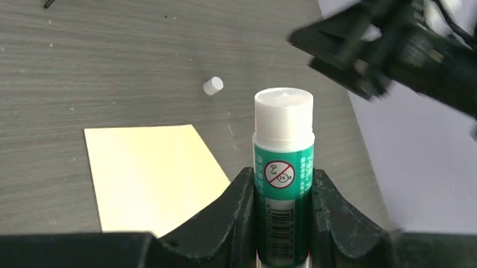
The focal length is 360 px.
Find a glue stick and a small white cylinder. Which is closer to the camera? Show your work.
Glue stick: at (283, 138), depth ≈ 10.5 cm
Small white cylinder: at (215, 83), depth ≈ 49.6 cm
Comparison: 10.5 < 49.6
Closer to the camera: glue stick
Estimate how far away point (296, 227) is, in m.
0.119
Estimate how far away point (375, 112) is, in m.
0.808
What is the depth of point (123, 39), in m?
0.433
